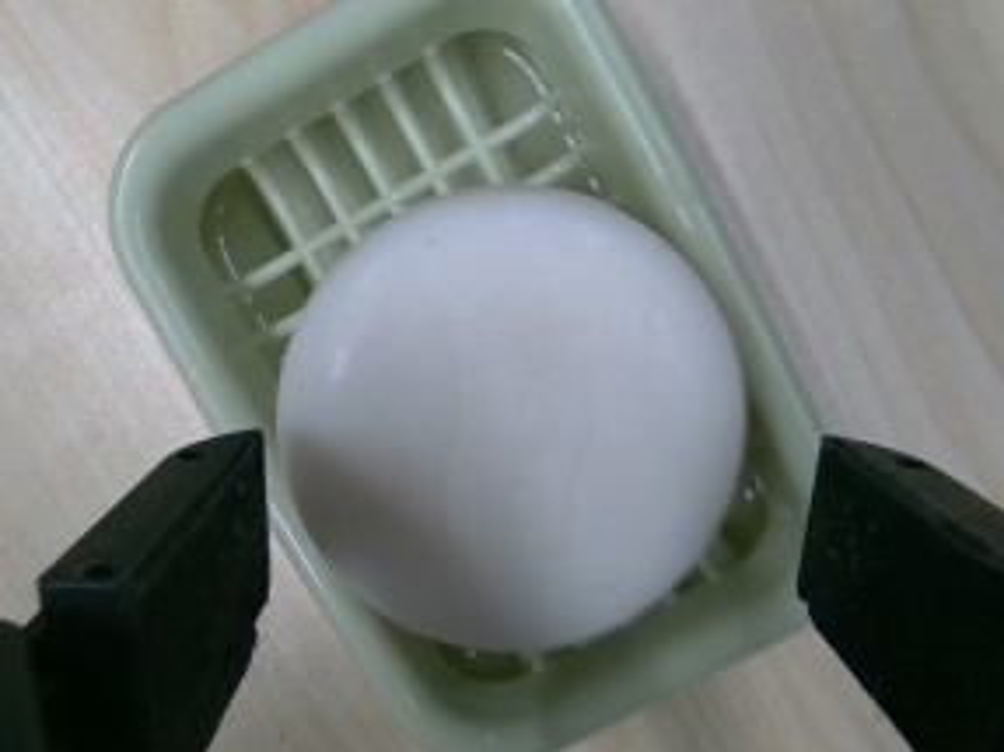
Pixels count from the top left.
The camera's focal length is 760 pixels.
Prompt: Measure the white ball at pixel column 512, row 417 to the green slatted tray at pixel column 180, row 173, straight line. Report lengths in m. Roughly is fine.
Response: Somewhere around 0.06 m.

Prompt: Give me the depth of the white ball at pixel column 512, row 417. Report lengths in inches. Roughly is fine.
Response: 4 in, roughly.

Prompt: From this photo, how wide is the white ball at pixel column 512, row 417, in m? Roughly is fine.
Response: I'd put it at 0.06 m.

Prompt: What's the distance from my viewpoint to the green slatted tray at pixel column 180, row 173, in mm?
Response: 116 mm or so.

